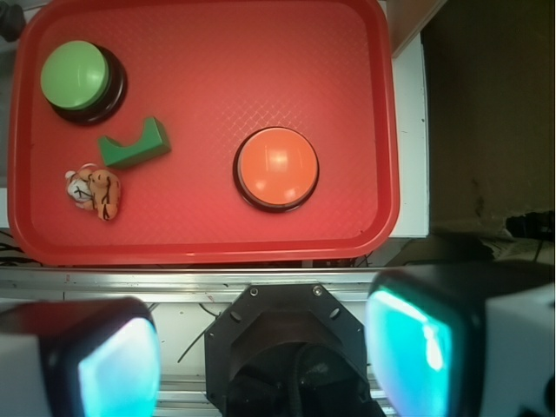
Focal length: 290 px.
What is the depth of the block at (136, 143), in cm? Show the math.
Physical span ≈ 6.2 cm
Edge pixels: (102, 157), (164, 132)
Apparent span = √((164 - 102)² + (157 - 132)²) = 67 px
Depth = focal length × physical span / apparent span = 290 × 6.2 / 67 = 26.8 cm
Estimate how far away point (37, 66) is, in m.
0.282
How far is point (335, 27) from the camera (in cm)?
29.6
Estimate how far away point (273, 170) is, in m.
0.261
